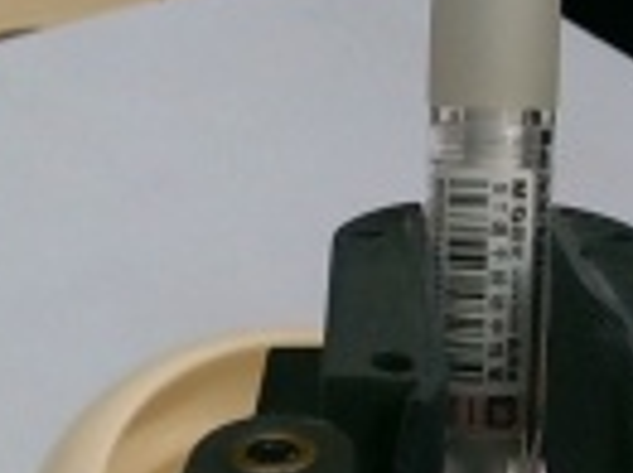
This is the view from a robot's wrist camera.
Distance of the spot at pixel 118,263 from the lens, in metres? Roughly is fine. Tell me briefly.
The camera is 0.36 meters from the spot at pixel 118,263.

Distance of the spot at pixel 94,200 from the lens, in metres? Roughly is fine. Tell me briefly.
The camera is 0.38 meters from the spot at pixel 94,200.

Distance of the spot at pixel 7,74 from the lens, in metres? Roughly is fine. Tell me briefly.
The camera is 0.44 meters from the spot at pixel 7,74.

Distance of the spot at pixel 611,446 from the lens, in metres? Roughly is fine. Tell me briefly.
The camera is 0.08 meters from the spot at pixel 611,446.

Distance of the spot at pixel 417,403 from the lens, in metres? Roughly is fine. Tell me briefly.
The camera is 0.08 meters from the spot at pixel 417,403.

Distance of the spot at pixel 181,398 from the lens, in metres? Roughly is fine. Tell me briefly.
The camera is 0.20 meters from the spot at pixel 181,398.

